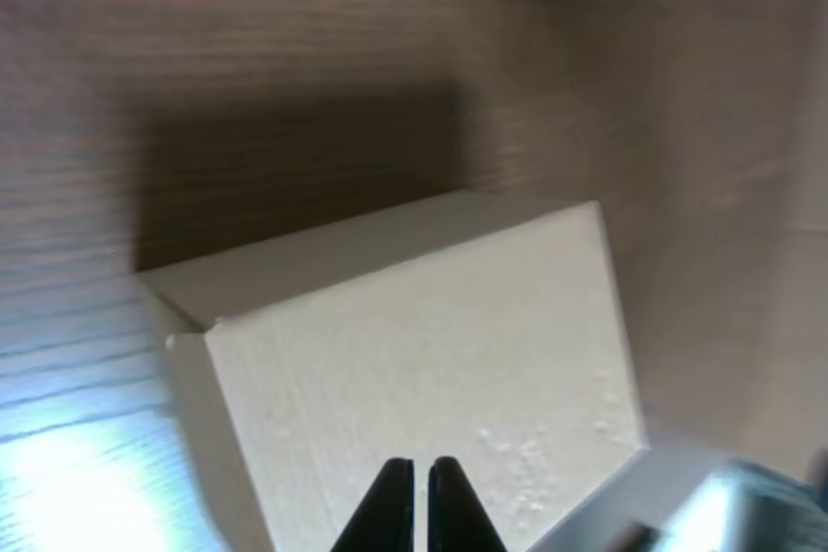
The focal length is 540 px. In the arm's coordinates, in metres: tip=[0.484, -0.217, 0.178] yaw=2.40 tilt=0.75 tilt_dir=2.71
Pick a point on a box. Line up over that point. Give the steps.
Box: pixel (403, 331)
Going straight down, the gripper lands at: (226, 356)
Gap right in the picture ~ 0.065 m
Gap up in the picture ~ -0.004 m
Picture right, in the arm's axes = (cos(yaw), sin(yaw)) = (cos(2.40), sin(2.40)) = (-0.737, 0.675)
Picture up, in the arm's axes = (-sin(yaw), cos(yaw)) = (-0.675, -0.737)
Move = gap right * picture right + gap up * picture up = 0.065 * (-0.737, 0.675) + (-0.004) * (-0.675, -0.737) = (-0.045, 0.047) m
New position = tip + move = (0.484, -0.217) + (-0.045, 0.047) = (0.439, -0.170) m
Distance to move = sqrt((-0.045)**2 + 0.047**2) = 0.065 m
Lined up to begin with (within 0.02 m)? 0.065 >= 0.02, so no
